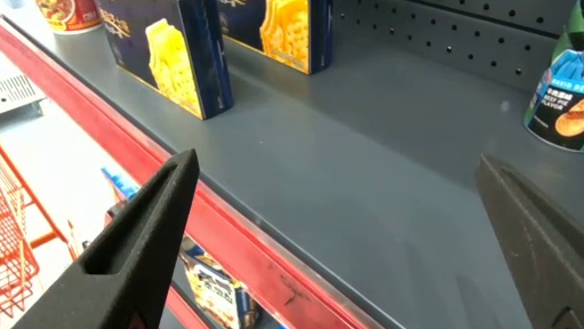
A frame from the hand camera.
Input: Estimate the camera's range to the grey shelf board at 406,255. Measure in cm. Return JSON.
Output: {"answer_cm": 23.5}
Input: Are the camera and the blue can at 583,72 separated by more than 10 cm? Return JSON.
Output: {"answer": true}
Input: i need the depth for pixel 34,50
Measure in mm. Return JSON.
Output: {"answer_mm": 484}
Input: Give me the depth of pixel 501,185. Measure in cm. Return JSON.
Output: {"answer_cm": 10.7}
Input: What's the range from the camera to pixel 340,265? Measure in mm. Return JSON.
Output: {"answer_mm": 231}
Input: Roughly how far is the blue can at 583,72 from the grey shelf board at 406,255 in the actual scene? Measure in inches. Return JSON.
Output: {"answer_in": 7.9}
